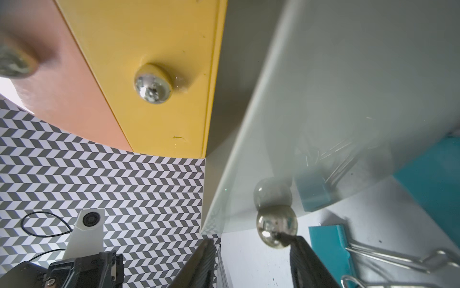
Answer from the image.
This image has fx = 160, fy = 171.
**Is a small leftward camera yaw a good way to centre the metal knob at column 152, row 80?**
yes

**Which direction, right or left, would you tug the metal knob to get it farther from the middle of the image?**
left

